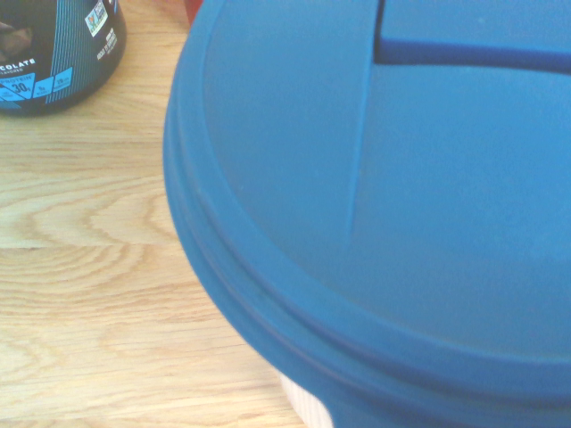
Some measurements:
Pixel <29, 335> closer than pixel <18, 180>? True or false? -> true
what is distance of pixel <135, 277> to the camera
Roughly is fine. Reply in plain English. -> The z-distance from the camera to pixel <135, 277> is 326 millimetres.
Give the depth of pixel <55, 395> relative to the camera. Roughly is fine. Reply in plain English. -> Pixel <55, 395> is at a depth of 295 millimetres.
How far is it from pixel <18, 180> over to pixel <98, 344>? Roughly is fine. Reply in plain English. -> Pixel <18, 180> and pixel <98, 344> are 128 millimetres apart.
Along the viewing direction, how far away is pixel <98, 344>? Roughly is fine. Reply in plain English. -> In camera coordinates, pixel <98, 344> has a depth of 308 millimetres.
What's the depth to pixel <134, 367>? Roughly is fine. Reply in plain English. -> Pixel <134, 367> appears at a camera distance of 302 millimetres.
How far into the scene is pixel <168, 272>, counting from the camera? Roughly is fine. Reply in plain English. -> From where the picture was taken, pixel <168, 272> is about 328 millimetres away.
